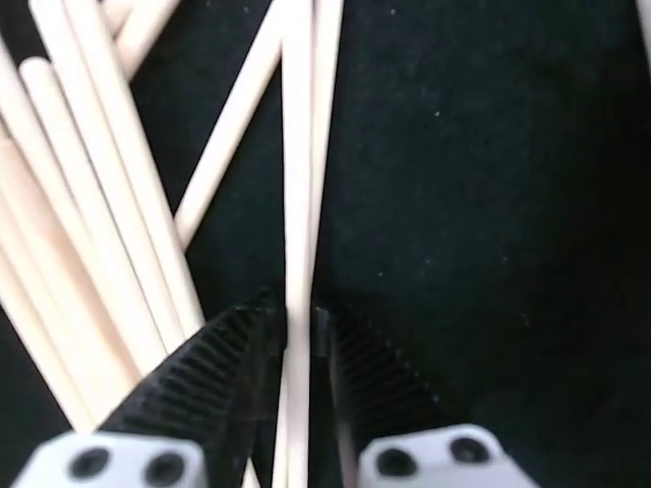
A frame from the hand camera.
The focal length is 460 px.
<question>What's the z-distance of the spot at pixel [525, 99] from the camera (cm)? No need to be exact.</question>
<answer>Approx. 10 cm.</answer>
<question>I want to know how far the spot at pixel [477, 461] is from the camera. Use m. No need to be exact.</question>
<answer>Approx. 0.08 m.</answer>
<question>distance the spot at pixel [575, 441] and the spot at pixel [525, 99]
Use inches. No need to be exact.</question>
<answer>Approx. 4 in.</answer>
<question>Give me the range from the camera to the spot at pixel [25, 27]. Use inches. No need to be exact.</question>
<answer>Approx. 4 in.</answer>
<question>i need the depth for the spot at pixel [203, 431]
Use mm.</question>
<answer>Approx. 83 mm.</answer>
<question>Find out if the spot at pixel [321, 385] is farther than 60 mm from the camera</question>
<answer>Yep.</answer>
